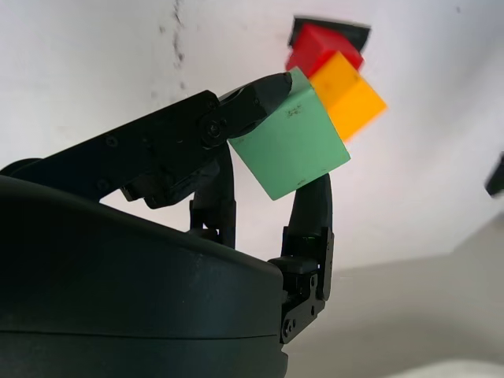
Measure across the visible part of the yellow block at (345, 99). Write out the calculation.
Actual size ≈ 6.1 cm
Opposite edges: (320, 69), (366, 124)
Size in pixels = sqrt((366 - 320)^2 + (124 - 69)^2) = 72 px
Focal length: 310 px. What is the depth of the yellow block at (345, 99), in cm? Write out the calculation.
Distance = focal length * actual size / size in pixels = 310 * 6.1 / 72 = 26.3 cm
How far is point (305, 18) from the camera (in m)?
0.285
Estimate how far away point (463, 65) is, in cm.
36.4
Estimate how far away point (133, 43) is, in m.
0.271
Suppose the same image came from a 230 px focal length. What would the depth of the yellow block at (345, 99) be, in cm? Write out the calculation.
Distance = focal length * actual size / size in pixels = 230 * 6.1 / 72 = 19.5 cm
